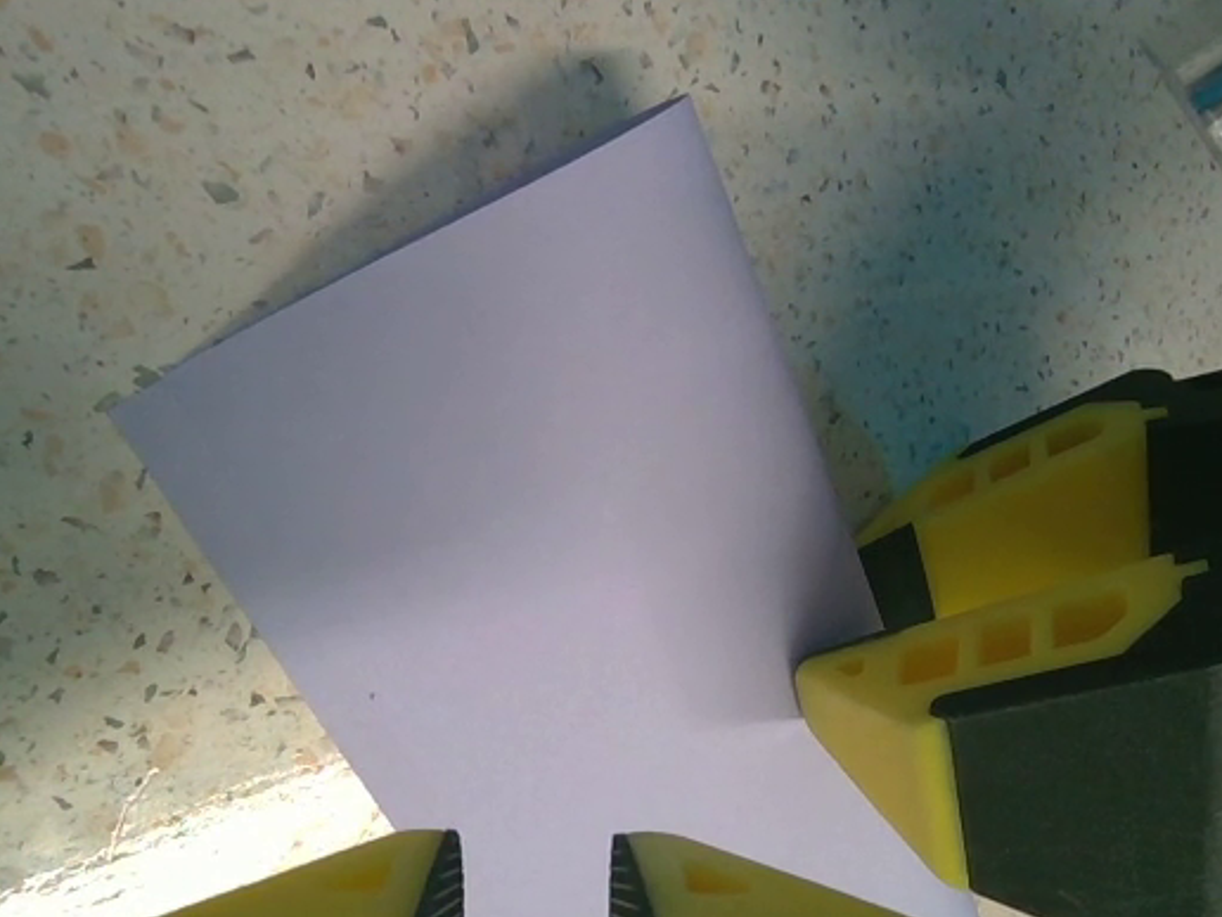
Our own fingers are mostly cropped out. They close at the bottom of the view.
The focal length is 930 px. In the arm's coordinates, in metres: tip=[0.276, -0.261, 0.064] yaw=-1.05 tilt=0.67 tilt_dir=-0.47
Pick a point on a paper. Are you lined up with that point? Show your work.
Paper: at (505, 484)
Going straight down, the gripper lands at: (340, 728)
Offset right in the image ≈ 0.025 m
Offset up in the image ≈ 0.036 m
Image right, in the arm's axes = (cos(yaw), sin(yaw)) = (cos(-1.05), sin(-1.05)) = (0.498, -0.867)
Image up, in the arm's axes = (-sin(yaw), cos(yaw)) = (0.867, 0.498)
Move = offset right * image right + offset up * image up = 0.025 * (0.498, -0.867) + 0.036 * (0.867, 0.498) = (0.044, -0.004) m
Target = tip + move = (0.276, -0.261) + (0.044, -0.004) = (0.320, -0.265) m
Length of the move = sqrt(0.044^2 + (-0.004)^2) = 0.044 m
Lined up (within 0.02 m)? 0.044 >= 0.02, so no
